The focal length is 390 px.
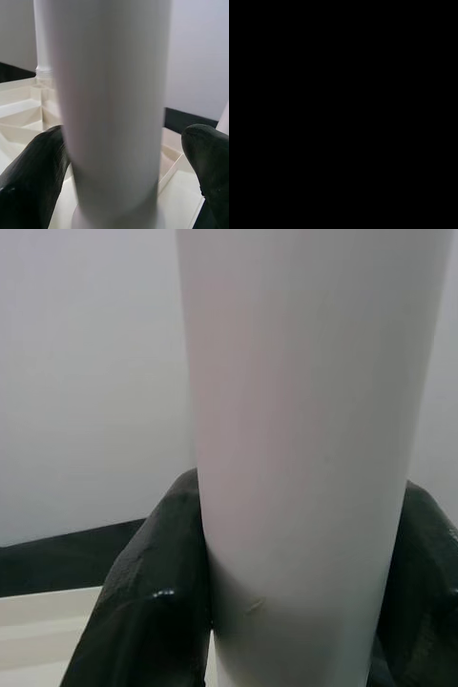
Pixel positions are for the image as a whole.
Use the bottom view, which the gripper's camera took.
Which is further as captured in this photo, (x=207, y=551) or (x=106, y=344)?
(x=106, y=344)

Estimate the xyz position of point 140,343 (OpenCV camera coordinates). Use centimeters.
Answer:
(-9.7, -12.6, 43.3)

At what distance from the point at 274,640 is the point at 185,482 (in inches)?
1.28

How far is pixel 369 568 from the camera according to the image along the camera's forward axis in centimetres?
6.0

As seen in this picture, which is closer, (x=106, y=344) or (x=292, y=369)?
(x=292, y=369)

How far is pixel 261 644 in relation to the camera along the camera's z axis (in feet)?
0.217

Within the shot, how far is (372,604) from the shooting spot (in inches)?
2.52

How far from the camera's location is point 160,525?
2.56 inches

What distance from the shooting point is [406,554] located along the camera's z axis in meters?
0.061

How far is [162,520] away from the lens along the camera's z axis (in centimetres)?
6.6

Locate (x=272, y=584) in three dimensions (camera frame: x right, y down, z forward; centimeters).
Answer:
(0.7, 2.0, 6.0)

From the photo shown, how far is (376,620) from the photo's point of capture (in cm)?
6.8

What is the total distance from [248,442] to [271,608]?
28mm

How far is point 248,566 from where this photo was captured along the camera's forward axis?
2.38 inches

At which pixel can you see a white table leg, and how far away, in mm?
[313, 447], 52 mm

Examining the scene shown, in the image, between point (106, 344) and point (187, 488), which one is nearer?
point (187, 488)
